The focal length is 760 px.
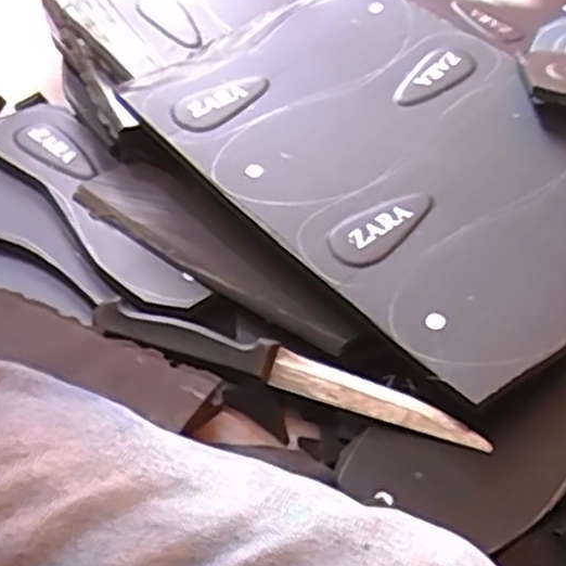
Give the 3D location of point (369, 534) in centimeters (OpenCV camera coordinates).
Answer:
(2.9, 8.5, 26.3)

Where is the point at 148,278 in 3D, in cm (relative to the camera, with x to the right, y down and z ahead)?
(-9.3, -0.4, 53.7)

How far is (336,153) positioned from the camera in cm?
52.8

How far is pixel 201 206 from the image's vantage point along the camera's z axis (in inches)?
22.43

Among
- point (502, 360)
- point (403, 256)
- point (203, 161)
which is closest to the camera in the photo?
point (502, 360)

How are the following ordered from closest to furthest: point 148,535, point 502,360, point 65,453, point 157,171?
point 148,535, point 65,453, point 502,360, point 157,171

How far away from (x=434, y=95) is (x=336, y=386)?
23.4cm

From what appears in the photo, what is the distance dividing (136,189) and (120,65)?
11.0 cm

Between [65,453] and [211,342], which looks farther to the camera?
[211,342]

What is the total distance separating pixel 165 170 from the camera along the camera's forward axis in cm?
60.3

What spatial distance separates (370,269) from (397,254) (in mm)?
23

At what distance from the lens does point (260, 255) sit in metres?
0.527

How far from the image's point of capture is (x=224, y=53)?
599 millimetres

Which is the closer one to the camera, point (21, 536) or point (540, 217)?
point (21, 536)

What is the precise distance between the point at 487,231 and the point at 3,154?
0.371m

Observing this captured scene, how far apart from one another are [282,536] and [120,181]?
39.4 centimetres

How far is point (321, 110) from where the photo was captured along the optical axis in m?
0.552

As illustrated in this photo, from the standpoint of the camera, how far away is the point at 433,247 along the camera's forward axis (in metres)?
0.474

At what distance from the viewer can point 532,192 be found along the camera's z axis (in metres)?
0.495

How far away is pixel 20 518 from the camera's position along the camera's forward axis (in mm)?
282

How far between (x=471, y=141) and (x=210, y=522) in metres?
0.349

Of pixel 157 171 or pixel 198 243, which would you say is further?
pixel 157 171

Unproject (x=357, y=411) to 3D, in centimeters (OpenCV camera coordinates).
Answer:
(4.5, 7.8, 46.5)
